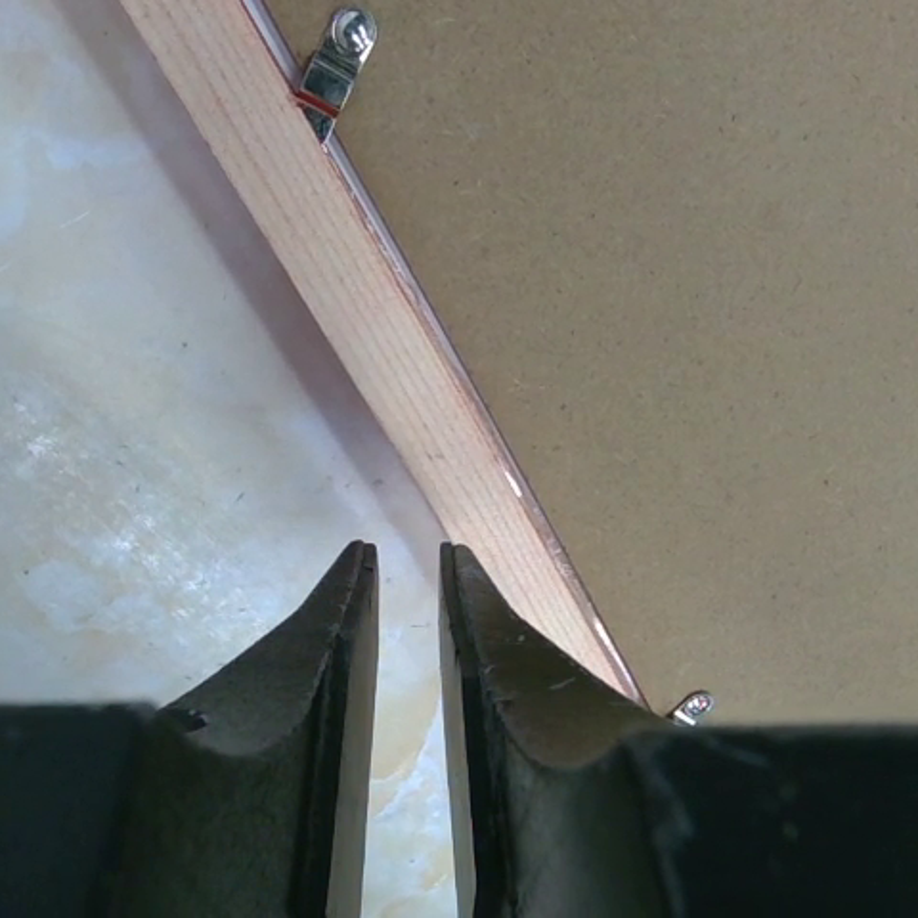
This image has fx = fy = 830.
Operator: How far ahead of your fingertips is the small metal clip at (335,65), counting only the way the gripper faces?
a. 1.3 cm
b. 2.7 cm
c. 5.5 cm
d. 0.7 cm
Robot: c.
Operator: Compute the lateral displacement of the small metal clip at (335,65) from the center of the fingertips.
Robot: 1.2 cm left
